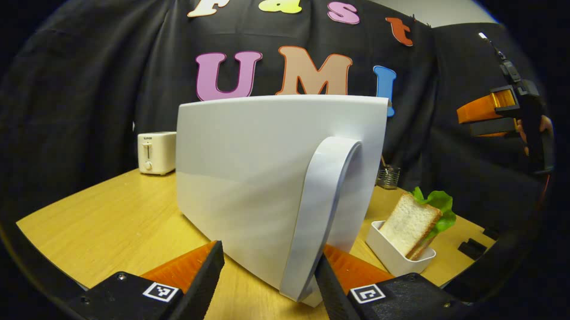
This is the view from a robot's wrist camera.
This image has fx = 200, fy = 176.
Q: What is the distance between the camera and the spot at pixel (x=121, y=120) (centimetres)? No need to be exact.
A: 59 centimetres.
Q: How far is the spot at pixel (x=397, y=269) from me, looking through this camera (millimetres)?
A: 194 millimetres.
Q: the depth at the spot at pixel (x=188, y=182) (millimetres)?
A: 257 millimetres.
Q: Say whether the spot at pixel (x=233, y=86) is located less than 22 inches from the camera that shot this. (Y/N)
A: N.
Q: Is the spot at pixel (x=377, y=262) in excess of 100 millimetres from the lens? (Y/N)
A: Y.
